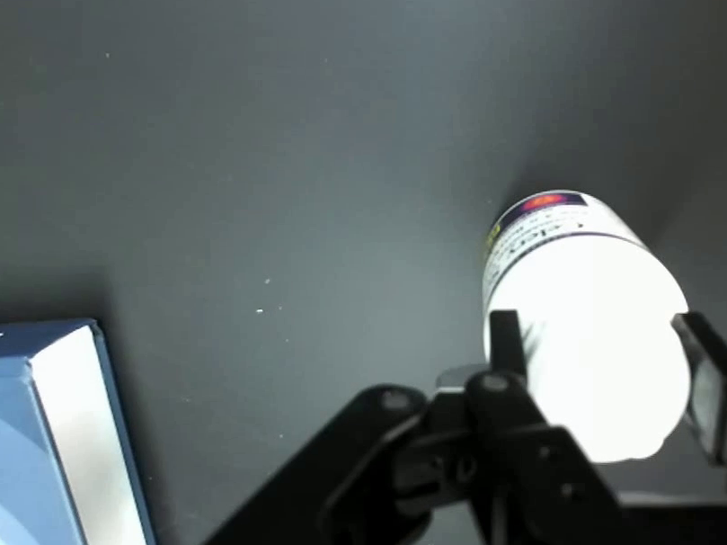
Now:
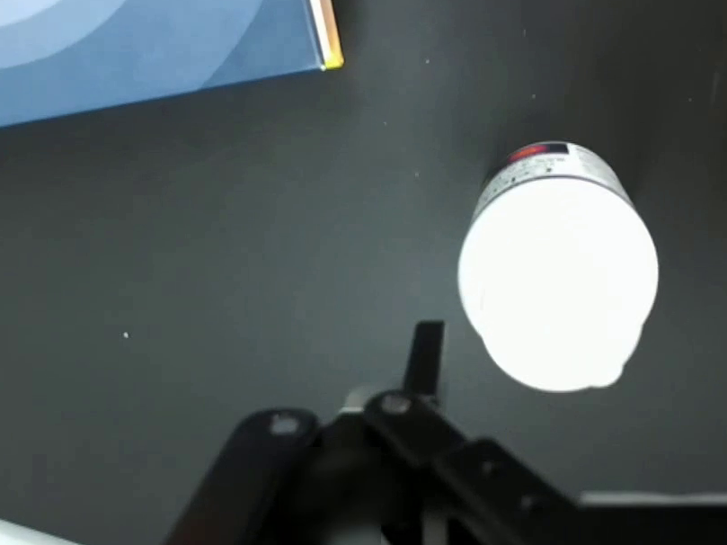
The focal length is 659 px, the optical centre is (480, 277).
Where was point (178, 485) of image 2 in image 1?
out of view
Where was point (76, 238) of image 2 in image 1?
out of view
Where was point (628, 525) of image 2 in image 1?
on the gripper
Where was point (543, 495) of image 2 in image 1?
on the gripper
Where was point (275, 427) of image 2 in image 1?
on the gripper
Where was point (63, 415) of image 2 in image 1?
out of view
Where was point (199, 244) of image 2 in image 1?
out of view
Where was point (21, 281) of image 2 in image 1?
out of view
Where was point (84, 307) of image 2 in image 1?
out of view
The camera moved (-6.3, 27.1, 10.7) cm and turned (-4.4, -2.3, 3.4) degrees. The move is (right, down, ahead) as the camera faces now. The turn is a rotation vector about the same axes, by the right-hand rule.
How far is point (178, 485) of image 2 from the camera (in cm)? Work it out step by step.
In image 1: out of view, so can't triangulate
Depth ≈ 31.1 cm
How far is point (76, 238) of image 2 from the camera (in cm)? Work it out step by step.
In image 1: out of view, so can't triangulate
Depth ≈ 26.8 cm
